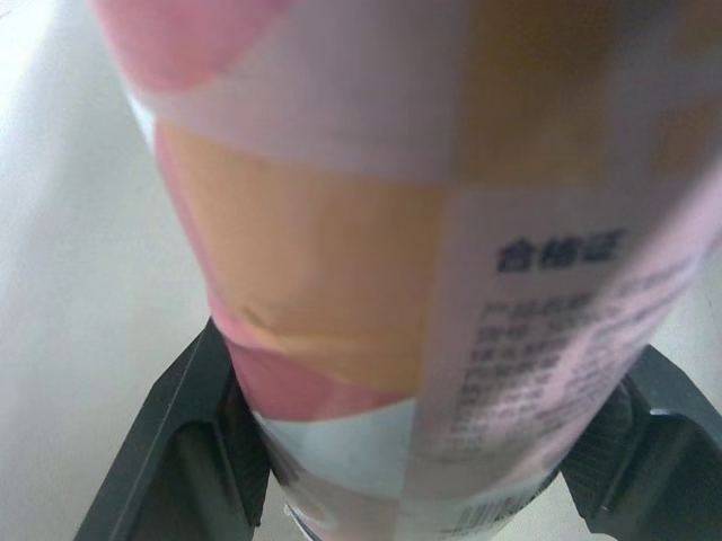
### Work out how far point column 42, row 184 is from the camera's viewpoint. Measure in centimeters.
13.6 cm

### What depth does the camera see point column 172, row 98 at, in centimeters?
4.5 cm

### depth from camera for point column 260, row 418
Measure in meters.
0.063 m

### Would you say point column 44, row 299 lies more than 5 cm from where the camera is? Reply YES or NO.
YES

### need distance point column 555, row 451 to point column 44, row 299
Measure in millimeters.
128 mm

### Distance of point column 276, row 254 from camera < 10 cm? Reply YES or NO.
YES

